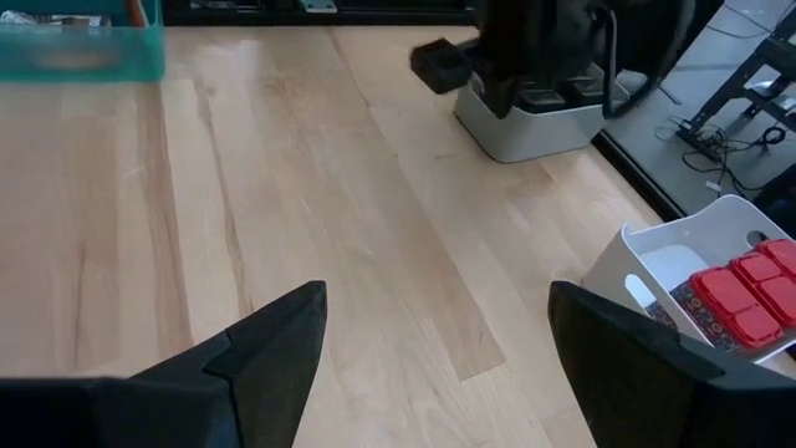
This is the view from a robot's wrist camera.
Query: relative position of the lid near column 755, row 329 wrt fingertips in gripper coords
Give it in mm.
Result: 266 millimeters to the right; 129 millimeters down; 169 millimeters forward
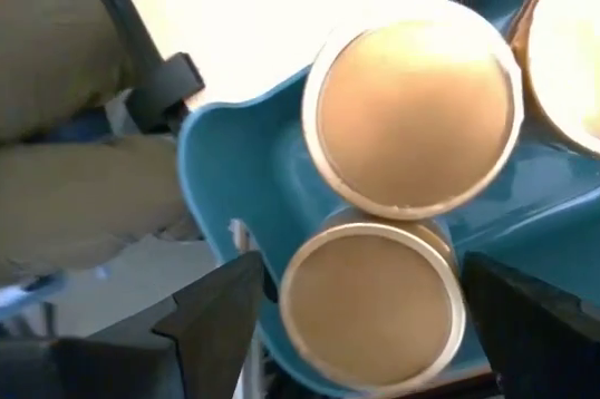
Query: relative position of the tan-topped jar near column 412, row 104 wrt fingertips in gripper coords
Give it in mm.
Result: 11 millimeters to the right; 47 millimeters up; 2 millimeters forward
